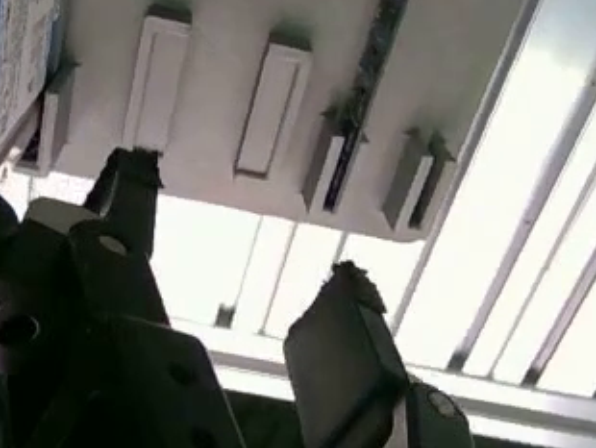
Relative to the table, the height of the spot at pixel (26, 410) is 230 millimeters.
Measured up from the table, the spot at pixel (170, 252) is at 0 millimeters.
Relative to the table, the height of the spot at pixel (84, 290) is 224 millimeters.
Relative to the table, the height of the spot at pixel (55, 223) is 203 millimeters.
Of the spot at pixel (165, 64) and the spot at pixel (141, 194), the spot at pixel (141, 194) is higher.
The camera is 310 millimeters above the table.
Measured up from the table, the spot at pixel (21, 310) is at 222 millimeters.
